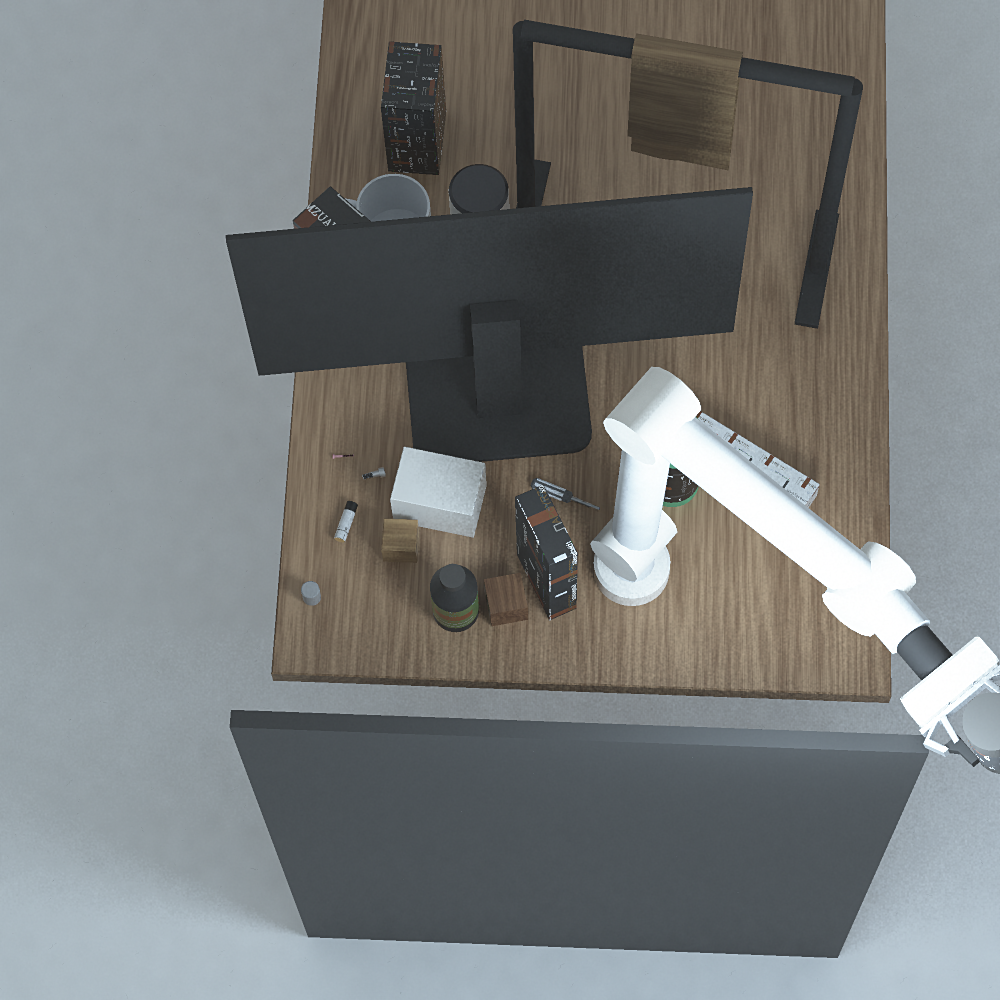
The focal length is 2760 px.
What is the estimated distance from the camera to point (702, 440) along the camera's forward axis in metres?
2.861

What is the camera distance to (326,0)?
11.888ft

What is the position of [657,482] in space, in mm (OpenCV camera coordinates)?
(170, -19, 2982)

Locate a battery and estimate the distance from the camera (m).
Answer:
[346,521], 3.337 m

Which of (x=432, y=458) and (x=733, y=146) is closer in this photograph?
(x=432, y=458)

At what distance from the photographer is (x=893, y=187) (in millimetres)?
4375

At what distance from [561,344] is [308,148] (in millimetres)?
1266

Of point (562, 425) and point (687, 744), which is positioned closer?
point (687, 744)

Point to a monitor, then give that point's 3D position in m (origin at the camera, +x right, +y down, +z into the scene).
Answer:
[494, 306], at (-0.006, -0.221, 3.145)

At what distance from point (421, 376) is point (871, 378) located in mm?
556

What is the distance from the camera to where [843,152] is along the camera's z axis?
124.32 inches

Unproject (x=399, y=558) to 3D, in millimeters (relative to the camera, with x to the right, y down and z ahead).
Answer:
(-121, 70, 3318)

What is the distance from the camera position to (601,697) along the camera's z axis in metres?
4.072

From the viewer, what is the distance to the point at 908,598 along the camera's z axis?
2.959 meters

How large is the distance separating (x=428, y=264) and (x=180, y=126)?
149.9cm

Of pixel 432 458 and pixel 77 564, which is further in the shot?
pixel 77 564

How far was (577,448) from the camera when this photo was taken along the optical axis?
337.1 centimetres

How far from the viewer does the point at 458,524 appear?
331.0 cm

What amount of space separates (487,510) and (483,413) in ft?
0.396
